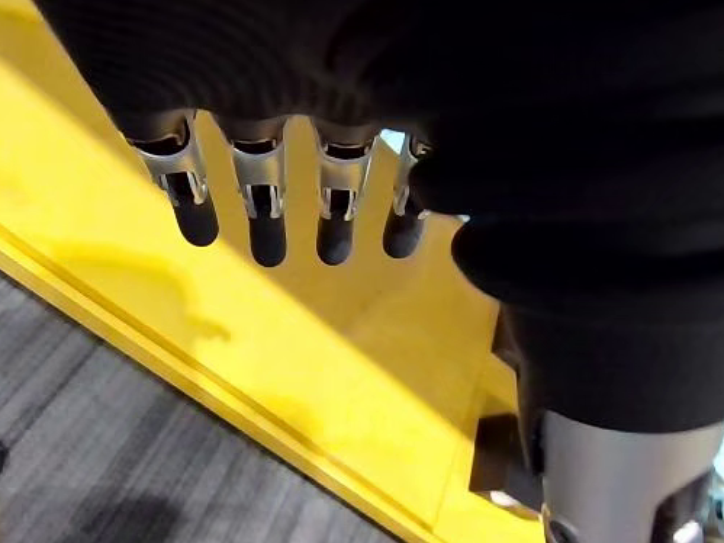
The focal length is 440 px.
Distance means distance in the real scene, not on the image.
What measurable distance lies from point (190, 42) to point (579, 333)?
0.223ft

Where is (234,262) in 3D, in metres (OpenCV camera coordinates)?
(-0.131, -0.009, 0.455)

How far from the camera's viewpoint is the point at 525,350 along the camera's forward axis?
7.4 centimetres

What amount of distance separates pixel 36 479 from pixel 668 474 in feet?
1.906

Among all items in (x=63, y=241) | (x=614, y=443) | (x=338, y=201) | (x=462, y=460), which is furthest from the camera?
(x=462, y=460)

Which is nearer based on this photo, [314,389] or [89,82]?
[89,82]

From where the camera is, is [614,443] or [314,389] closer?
[614,443]

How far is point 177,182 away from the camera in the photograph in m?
0.134

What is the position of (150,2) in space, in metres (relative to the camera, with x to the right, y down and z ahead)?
(-0.026, -0.033, 0.058)

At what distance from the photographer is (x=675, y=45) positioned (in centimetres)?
4.1

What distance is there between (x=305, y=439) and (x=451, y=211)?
415mm

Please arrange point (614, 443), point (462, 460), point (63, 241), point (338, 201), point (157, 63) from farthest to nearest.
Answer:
point (462, 460) → point (63, 241) → point (338, 201) → point (614, 443) → point (157, 63)

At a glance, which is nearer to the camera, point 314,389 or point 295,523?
point 314,389

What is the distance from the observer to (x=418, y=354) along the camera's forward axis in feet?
1.757

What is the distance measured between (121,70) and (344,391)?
1.393 feet

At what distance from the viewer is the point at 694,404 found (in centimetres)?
6.6

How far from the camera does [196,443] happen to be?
0.552 metres

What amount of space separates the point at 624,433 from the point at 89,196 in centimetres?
44.7

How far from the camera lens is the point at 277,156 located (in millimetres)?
146

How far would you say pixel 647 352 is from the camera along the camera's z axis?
0.202ft

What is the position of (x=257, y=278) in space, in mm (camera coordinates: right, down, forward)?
(-110, 8, 461)

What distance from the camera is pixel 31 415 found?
0.476m

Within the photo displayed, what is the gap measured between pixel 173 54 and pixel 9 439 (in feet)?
1.865
